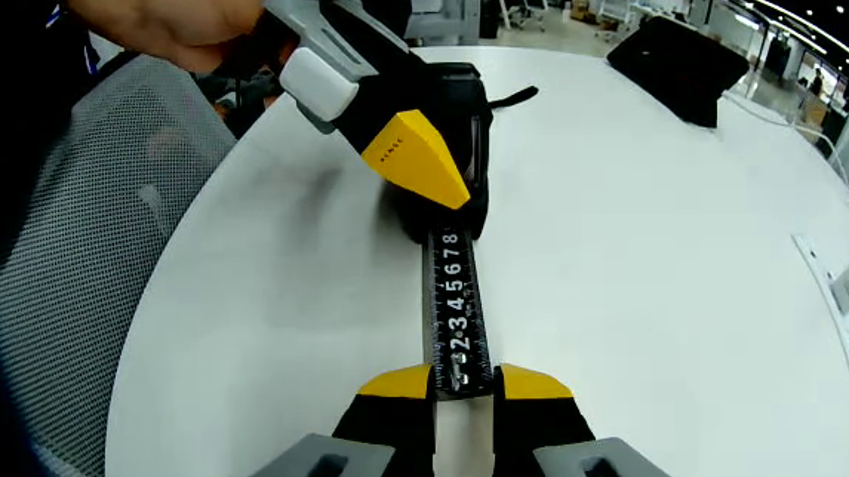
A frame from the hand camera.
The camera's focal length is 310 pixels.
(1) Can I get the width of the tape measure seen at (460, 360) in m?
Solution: About 0.022m.
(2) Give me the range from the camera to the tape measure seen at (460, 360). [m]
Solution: About 0.112m.
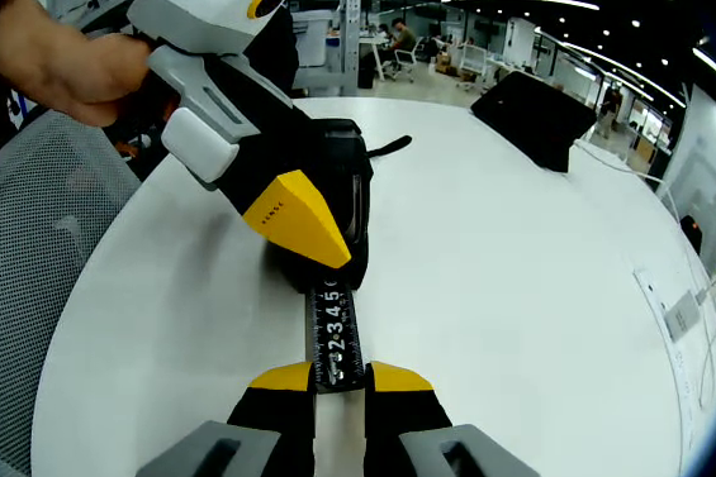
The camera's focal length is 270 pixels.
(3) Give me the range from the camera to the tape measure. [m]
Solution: About 0.132m.
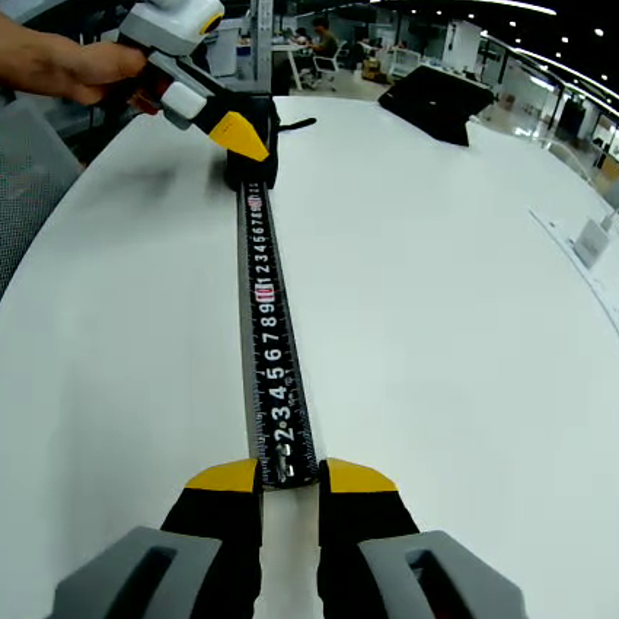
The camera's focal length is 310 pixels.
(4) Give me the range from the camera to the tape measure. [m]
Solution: About 0.122m.
